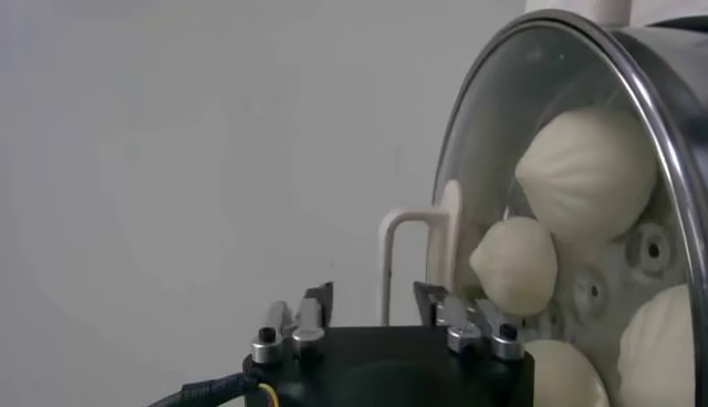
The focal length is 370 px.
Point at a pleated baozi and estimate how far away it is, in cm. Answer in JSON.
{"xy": [512, 260], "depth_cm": 26.7}
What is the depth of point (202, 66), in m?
0.525
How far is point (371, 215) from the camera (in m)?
0.535
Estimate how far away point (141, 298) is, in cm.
57.8
